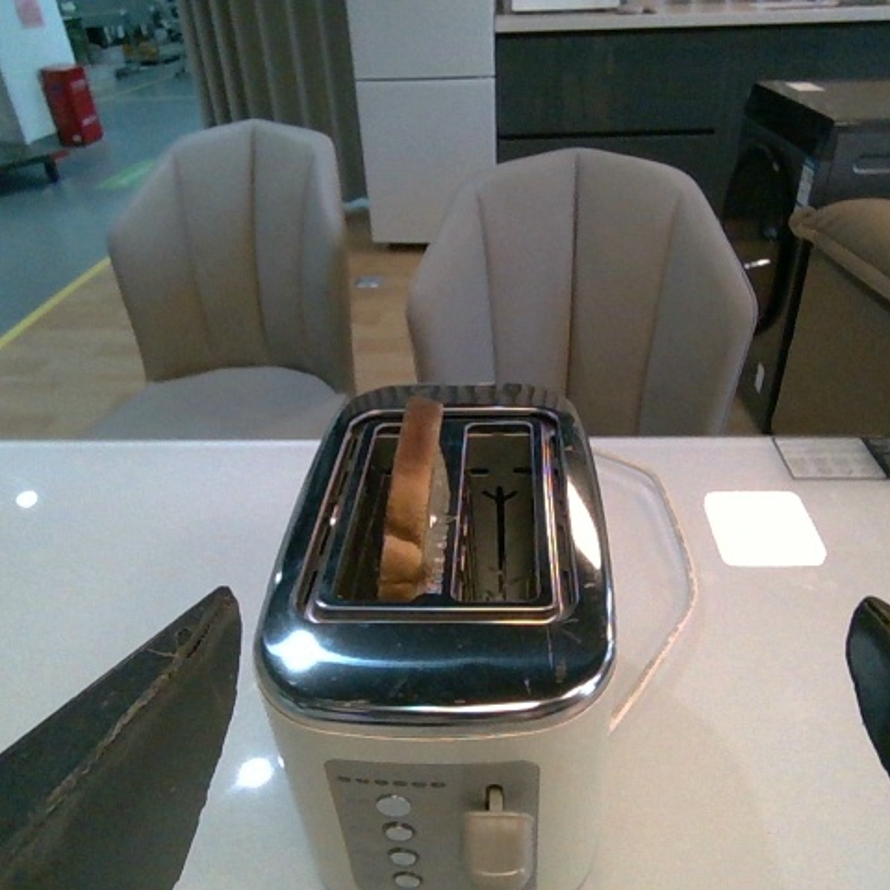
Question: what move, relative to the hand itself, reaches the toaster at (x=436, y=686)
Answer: left: 3cm; down: 15cm; forward: 12cm

